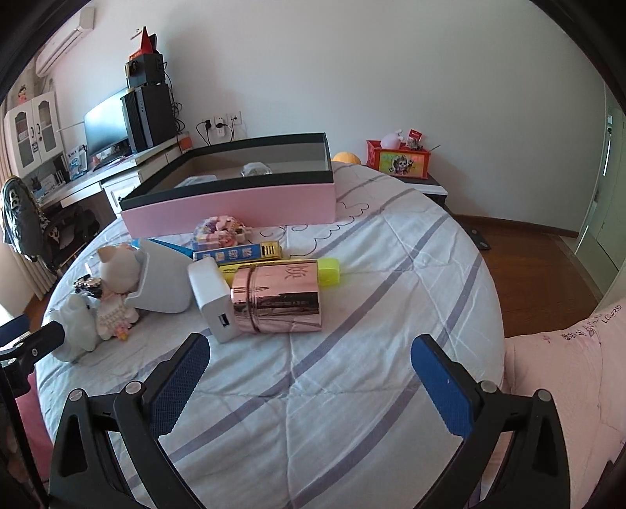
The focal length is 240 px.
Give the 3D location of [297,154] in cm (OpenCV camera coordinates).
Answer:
(-2.1, -21.5, 42.3)

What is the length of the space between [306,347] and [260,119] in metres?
1.424

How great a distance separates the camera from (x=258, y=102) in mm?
1125

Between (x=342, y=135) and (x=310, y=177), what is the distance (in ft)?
4.104

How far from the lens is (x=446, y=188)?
1408 millimetres

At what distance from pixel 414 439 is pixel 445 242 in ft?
0.618

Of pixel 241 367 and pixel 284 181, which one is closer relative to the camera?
pixel 241 367

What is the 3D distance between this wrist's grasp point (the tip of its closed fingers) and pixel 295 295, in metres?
0.024

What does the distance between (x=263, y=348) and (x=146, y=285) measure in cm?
9.8

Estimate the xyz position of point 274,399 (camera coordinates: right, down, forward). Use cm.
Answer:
(-1.9, 7.3, 12.1)

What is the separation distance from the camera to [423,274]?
0.187 meters

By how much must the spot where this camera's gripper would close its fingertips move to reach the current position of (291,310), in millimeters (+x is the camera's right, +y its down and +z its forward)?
(-11, -13, 5)

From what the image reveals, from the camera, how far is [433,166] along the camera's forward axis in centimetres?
132.2

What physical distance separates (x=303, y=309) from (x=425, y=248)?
14.6 cm

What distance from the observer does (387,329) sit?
0.151m

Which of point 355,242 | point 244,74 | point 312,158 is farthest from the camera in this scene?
point 244,74

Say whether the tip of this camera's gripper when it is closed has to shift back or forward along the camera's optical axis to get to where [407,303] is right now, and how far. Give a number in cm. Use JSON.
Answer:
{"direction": "forward", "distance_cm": 3.7}

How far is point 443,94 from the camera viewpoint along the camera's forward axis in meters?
0.995

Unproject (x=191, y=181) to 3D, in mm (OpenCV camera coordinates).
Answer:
(-171, -127, 308)

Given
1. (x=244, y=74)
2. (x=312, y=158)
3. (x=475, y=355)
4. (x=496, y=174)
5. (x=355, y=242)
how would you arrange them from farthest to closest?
(x=496, y=174) → (x=244, y=74) → (x=312, y=158) → (x=355, y=242) → (x=475, y=355)

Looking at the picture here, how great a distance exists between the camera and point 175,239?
0.259m

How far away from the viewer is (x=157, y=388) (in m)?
0.064

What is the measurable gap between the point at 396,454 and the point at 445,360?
6.0cm

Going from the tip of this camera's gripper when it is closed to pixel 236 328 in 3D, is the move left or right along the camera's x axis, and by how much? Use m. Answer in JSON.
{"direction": "left", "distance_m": 0.049}

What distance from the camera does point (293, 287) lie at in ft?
0.442

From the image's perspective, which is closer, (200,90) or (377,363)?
(377,363)
